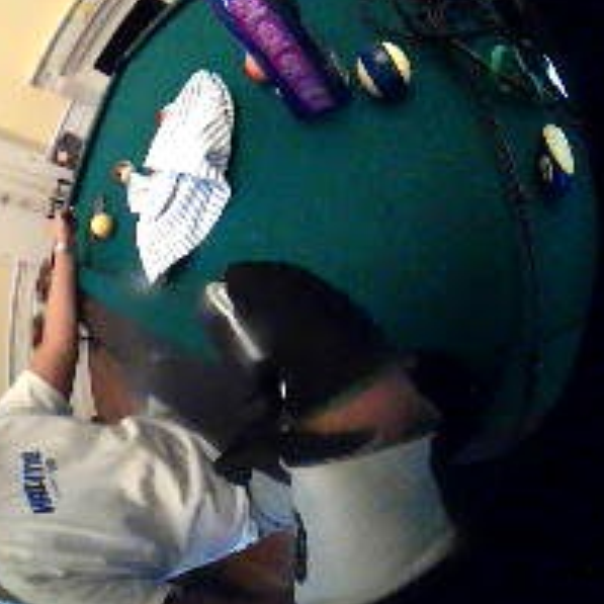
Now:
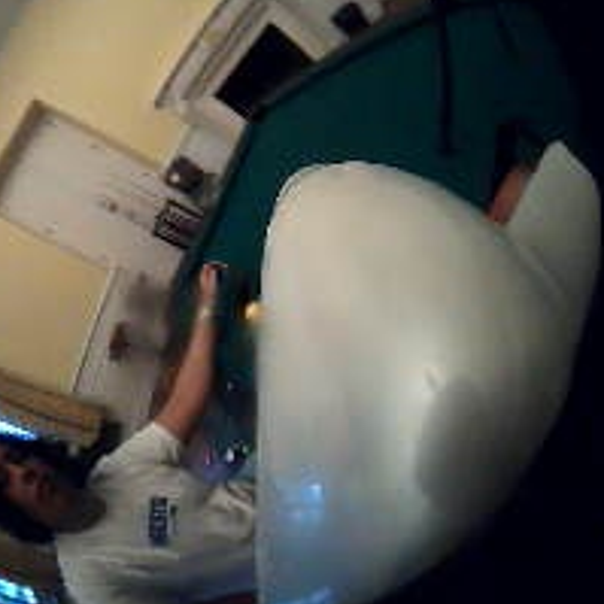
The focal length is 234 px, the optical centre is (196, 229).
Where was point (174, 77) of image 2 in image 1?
[50, 53]
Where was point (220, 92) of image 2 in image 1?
[97, 62]
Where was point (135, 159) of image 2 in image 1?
[18, 144]
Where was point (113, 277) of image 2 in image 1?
[19, 273]
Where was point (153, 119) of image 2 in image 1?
[31, 99]
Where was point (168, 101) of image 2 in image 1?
[45, 78]
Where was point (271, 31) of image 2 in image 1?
out of view
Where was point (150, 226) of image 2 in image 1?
[43, 210]
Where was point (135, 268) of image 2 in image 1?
[37, 258]
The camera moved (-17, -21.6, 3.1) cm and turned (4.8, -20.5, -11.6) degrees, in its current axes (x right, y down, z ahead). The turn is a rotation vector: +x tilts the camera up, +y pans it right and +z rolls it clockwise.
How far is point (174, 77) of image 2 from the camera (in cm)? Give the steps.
Match in image 1: (50, 53)
Lens distortion: too large to triangulate
Depth ≈ 254.6 cm
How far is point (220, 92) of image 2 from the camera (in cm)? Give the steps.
Match in image 1: (97, 62)
Lens distortion: too large to triangulate
Depth ≈ 272.8 cm
